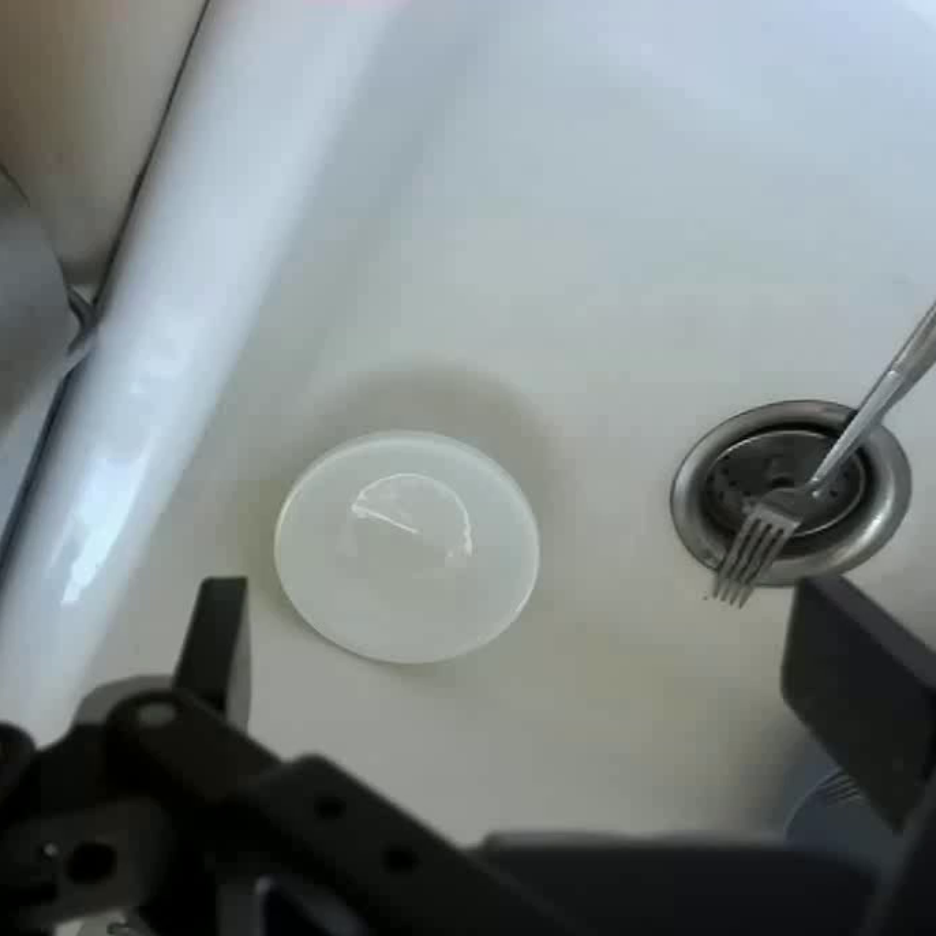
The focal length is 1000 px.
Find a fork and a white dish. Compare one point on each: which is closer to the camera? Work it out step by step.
Fork: pixel (871, 411), depth ≈ 47.9 cm
White dish: pixel (407, 546), depth ≈ 53.6 cm
Depths: 47.9 < 53.6
Answer: fork
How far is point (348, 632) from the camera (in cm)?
55.5
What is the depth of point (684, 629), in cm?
56.5
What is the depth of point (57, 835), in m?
0.11
